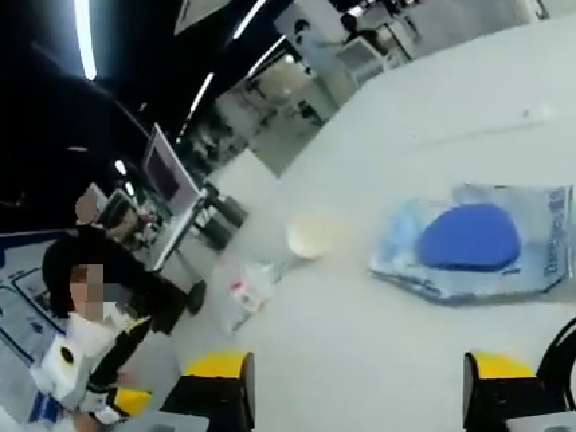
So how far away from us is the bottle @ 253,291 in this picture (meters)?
0.420 meters

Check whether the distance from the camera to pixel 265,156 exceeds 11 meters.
no

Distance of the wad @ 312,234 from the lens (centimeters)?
40.9 centimeters

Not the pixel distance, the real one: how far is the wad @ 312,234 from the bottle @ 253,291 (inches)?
5.0 inches

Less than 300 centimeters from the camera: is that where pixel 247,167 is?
yes

